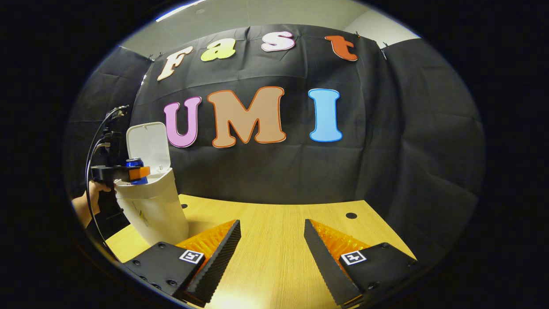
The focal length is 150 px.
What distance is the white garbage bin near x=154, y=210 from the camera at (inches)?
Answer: 10.0
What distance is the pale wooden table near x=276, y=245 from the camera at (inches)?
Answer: 15.3
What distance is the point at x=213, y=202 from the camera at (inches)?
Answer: 27.1
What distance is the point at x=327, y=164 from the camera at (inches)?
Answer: 26.3
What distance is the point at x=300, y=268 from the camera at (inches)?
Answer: 10.9
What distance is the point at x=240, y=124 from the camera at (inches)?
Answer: 26.0
